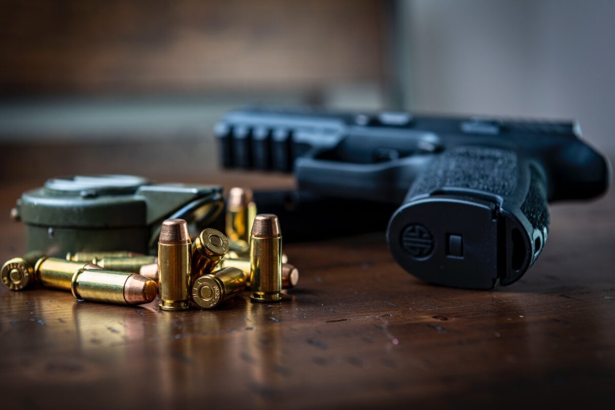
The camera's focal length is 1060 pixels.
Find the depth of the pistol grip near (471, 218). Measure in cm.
36.8
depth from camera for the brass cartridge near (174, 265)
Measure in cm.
35.6
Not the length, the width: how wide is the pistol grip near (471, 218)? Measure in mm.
51
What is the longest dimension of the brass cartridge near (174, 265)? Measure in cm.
3.0
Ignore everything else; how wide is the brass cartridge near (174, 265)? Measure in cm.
1.0
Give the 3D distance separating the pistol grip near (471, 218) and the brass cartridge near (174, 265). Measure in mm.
103
